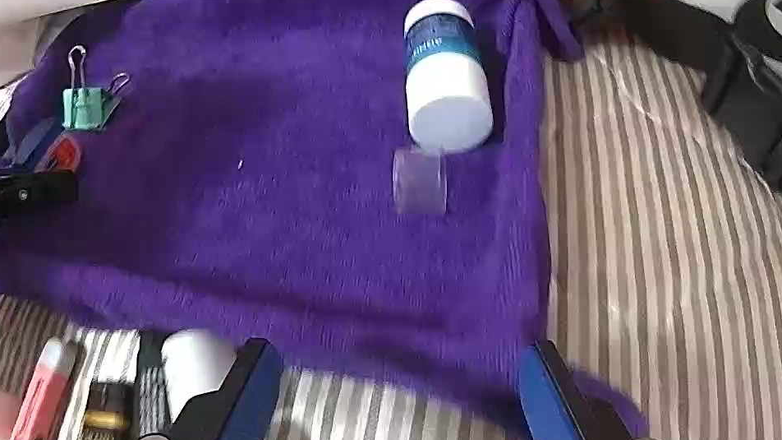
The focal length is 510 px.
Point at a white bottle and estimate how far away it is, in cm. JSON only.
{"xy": [445, 76], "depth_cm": 20.3}
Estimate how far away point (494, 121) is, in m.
0.228
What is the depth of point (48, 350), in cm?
18.8
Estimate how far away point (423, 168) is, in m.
0.189
